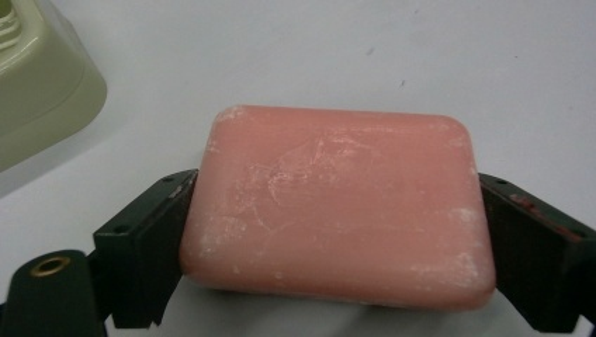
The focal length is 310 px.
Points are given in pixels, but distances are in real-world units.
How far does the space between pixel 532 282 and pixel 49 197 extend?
0.489 ft

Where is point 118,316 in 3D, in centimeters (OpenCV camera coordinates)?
(-3.8, 3.2, 6.4)

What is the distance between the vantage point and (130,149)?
11.8 centimetres

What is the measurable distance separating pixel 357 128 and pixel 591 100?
112 millimetres

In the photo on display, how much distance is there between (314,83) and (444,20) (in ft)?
0.242

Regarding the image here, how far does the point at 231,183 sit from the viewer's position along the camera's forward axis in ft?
0.239

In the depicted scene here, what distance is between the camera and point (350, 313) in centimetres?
8.9

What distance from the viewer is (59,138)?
120 millimetres

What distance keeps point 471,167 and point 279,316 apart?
0.067m

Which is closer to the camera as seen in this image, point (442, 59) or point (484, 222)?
point (484, 222)

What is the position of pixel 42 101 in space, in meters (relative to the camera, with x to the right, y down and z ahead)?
(-0.091, -0.024, 0.108)

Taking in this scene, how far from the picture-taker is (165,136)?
12.0 centimetres

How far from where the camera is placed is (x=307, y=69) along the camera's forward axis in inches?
5.24

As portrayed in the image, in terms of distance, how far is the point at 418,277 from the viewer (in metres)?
0.063

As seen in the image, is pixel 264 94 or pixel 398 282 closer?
pixel 398 282

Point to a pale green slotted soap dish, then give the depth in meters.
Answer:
(34, 90), 0.104 meters

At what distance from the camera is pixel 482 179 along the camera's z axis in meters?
0.081
